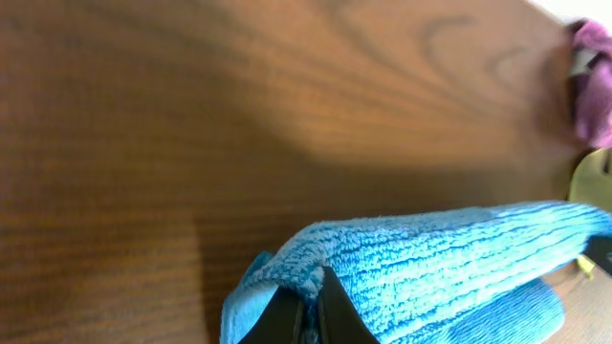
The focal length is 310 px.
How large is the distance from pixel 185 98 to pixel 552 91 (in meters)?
0.449

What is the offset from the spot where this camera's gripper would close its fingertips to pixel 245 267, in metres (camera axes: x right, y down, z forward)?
(-0.027, 0.008, 0.043)

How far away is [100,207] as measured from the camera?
4.31 inches

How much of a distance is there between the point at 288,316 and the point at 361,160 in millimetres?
133

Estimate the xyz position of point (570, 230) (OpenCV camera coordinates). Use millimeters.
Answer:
(182, 40, 213)

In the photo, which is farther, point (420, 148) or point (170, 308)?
point (420, 148)

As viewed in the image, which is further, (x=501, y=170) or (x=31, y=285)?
(x=501, y=170)

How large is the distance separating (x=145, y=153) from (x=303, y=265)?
76 mm

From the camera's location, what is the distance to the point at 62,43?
0.350ft

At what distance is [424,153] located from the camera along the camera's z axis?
0.729 ft

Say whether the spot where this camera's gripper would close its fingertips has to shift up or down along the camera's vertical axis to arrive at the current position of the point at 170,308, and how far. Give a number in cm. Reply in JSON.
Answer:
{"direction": "down", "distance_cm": 1.9}

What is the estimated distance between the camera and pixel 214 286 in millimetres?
130

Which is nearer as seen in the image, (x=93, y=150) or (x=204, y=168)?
(x=93, y=150)

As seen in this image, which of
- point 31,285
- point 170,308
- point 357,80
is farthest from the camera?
point 357,80

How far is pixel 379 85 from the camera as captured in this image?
0.200m

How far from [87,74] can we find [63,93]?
0.010m

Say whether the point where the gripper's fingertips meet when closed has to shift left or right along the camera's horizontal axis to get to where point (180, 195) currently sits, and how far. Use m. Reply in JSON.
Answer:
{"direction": "left", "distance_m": 0.051}

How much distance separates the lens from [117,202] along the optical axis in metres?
0.112

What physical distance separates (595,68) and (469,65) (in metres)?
0.288

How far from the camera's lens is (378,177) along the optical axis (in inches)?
7.58

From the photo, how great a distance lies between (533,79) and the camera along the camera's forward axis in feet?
1.162

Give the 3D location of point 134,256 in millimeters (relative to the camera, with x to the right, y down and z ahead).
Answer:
(-65, 31, 114)

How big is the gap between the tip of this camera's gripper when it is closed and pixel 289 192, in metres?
0.065

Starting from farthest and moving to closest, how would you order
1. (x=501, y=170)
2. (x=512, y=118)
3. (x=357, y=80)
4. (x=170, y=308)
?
(x=512, y=118) → (x=501, y=170) → (x=357, y=80) → (x=170, y=308)

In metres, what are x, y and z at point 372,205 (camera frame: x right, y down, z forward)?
(0.038, 0.020, 0.188)

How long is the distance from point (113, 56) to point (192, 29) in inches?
1.37

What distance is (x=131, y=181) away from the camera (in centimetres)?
11.6
